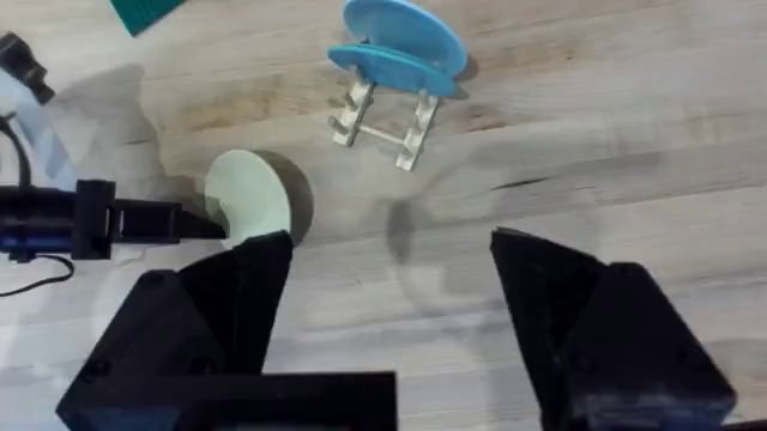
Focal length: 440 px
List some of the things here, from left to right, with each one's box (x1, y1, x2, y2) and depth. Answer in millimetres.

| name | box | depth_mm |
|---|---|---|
| blue plate | [327, 44, 457, 96] | 364 |
| blue plate | [344, 0, 467, 77] | 356 |

